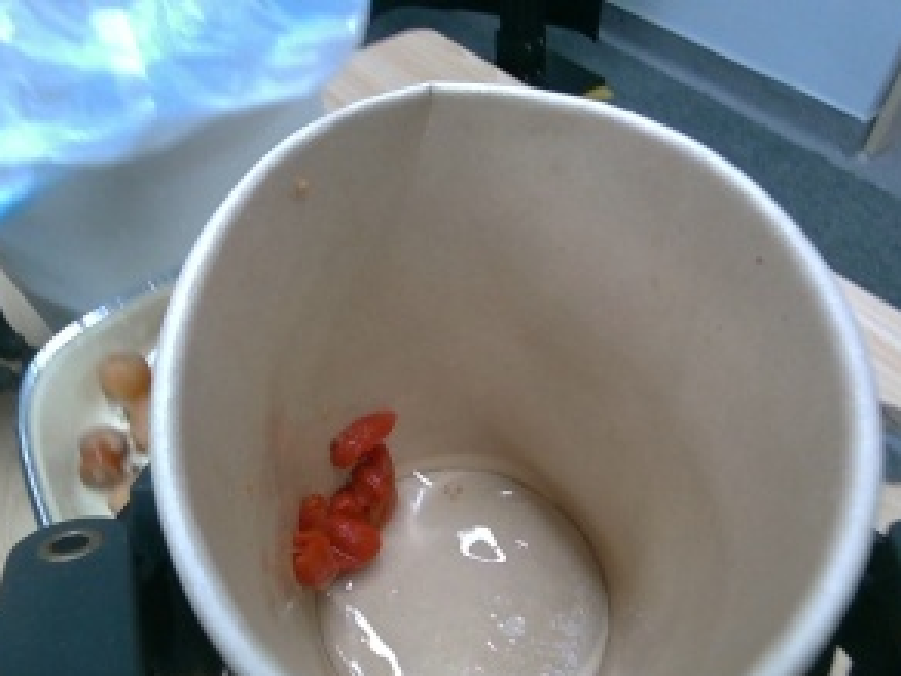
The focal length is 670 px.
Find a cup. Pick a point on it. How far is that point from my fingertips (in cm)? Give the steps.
Where the fingertips would meet: pixel (464, 409), depth ≈ 11.2 cm
Cup: pixel (489, 263), depth ≈ 12.7 cm
Forward = object depth − fingertip depth = 12.7 − 11.2 = 1.5 cm
Right of the fingertips ≈ 0.6 cm
Down from the fingertips ≈ -2.7 cm
Straight-line distance = √(forward² + right² + down²) = √(1.5² + 0.6² + (-2.7)²) = 3.1 cm
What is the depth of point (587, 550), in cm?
16.5
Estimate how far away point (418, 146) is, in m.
0.101
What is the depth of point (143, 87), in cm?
22.5
